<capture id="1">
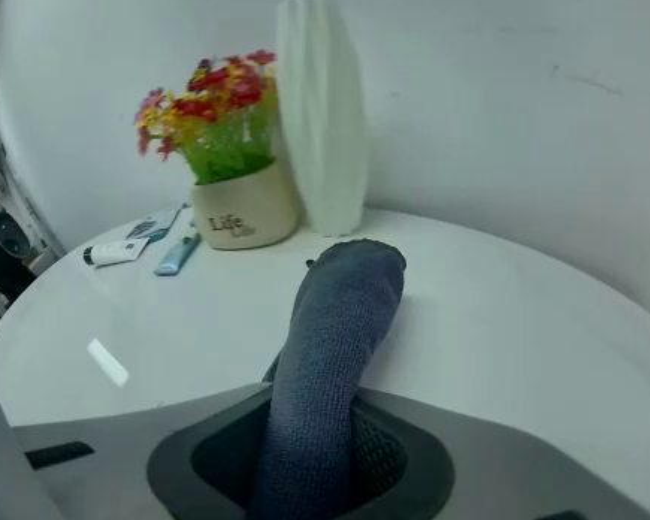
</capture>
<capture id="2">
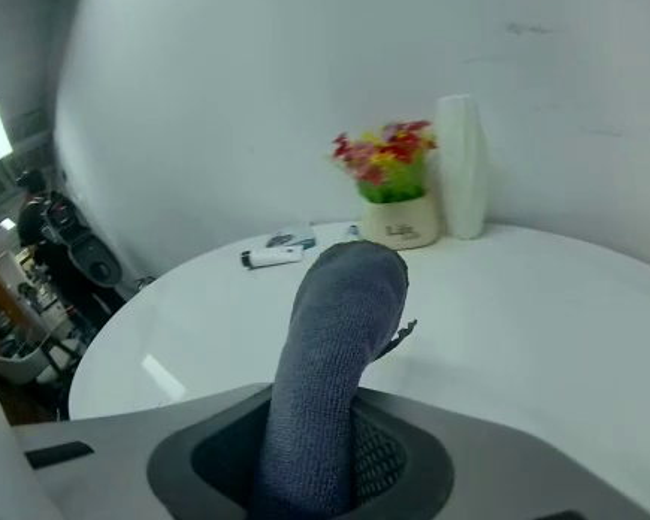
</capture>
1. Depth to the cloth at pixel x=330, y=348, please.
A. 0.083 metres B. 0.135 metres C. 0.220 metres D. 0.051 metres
A
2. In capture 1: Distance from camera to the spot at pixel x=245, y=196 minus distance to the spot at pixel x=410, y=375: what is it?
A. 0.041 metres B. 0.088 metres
B
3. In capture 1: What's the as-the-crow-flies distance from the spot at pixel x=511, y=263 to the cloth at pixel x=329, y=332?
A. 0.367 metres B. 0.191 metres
B
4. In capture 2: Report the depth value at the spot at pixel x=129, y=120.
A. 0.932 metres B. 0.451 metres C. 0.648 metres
C
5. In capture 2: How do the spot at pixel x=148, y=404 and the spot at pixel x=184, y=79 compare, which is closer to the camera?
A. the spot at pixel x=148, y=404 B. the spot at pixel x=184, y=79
A
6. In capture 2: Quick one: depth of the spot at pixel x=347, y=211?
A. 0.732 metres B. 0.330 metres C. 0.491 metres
C
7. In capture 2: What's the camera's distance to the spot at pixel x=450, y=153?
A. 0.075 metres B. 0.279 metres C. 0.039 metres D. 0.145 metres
B
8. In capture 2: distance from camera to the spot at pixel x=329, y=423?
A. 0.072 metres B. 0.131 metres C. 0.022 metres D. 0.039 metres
A
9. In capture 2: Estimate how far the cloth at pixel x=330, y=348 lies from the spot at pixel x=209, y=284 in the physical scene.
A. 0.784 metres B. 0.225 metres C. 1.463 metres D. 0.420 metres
D
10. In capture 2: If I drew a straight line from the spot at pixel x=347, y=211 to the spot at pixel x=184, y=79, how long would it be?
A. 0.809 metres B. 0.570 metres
B
